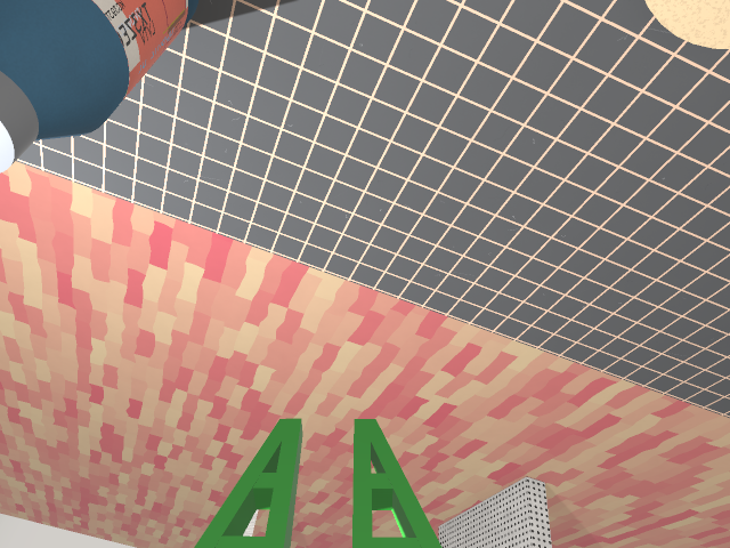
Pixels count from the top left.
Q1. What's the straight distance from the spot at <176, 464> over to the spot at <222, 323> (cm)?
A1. 122.0cm

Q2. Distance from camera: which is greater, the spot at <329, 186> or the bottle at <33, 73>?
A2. the spot at <329, 186>

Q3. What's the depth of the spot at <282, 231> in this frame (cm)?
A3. 33.0cm

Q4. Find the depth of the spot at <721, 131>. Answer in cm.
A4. 25.2cm

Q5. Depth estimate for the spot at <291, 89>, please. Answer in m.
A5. 0.260m

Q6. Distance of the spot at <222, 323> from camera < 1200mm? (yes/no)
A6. no

